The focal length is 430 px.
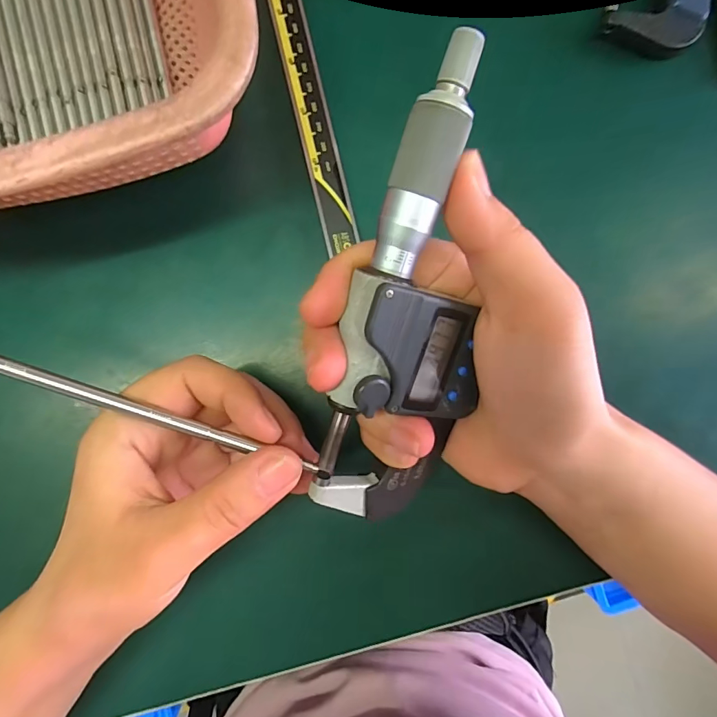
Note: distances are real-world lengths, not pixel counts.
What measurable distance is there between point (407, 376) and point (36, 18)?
0.241 metres

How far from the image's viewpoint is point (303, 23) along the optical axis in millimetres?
210

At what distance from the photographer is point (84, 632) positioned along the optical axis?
0.460ft

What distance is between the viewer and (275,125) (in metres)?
0.232

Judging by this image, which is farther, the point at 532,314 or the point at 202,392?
the point at 202,392

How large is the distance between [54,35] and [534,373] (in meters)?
0.260

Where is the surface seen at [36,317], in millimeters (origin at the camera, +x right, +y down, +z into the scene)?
(-161, -20, 214)

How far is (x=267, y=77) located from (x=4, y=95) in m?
0.119

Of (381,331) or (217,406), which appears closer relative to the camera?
(381,331)

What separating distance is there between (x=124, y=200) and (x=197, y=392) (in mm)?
119

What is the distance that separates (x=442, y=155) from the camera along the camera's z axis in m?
0.123

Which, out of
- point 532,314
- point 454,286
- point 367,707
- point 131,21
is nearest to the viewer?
point 532,314

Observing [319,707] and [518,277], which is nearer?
[518,277]

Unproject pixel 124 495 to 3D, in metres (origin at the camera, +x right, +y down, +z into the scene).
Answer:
(-0.080, 0.047, 0.147)

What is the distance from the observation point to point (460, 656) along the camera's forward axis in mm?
301

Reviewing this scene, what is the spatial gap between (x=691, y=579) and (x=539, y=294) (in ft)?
0.437

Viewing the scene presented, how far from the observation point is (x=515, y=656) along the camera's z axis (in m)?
0.317

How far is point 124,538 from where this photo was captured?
0.453 ft

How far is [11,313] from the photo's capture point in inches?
8.37

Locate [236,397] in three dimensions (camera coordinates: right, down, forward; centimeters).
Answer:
(-4.4, 1.4, 15.4)

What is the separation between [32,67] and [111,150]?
0.114 metres

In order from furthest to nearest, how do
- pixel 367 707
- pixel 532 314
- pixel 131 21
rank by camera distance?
pixel 367 707, pixel 131 21, pixel 532 314

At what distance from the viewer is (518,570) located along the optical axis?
0.215 metres
